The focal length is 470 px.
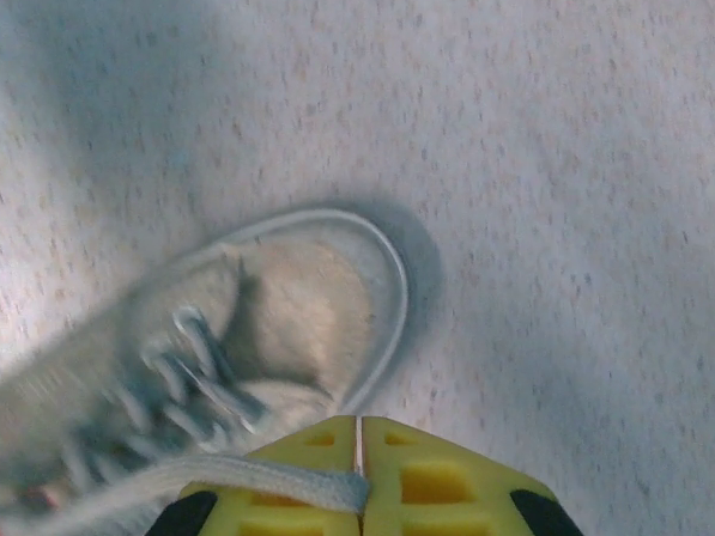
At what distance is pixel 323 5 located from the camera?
0.251 metres

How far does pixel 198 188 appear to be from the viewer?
0.729ft

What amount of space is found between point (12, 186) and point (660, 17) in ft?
1.228

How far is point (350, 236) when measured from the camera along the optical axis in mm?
230

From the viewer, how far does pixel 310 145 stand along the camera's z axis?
236 mm

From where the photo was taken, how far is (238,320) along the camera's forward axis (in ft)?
0.695

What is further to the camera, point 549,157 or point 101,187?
point 549,157

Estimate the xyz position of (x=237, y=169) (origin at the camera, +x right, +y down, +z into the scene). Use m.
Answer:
(-0.058, -0.048, 0.227)

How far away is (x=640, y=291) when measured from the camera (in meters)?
0.255

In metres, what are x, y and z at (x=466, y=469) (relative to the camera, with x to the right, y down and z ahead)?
(0.016, 0.030, 0.070)

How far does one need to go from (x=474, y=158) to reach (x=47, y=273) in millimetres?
214

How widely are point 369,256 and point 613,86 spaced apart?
184 millimetres

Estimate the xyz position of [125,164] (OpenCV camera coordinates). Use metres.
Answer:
(-0.109, -0.049, 0.218)

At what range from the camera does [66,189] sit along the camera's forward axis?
0.212m

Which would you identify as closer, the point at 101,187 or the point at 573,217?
the point at 101,187

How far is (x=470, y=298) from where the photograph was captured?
0.237 metres

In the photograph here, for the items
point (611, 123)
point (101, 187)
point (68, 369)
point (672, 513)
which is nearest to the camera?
point (68, 369)

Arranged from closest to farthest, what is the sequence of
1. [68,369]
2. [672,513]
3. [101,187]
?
1. [68,369]
2. [101,187]
3. [672,513]

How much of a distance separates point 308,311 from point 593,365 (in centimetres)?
15.0

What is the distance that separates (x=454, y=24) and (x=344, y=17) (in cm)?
6.3

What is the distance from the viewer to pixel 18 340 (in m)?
0.198

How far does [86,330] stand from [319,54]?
17.6 centimetres

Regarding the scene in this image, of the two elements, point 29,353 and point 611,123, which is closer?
point 29,353
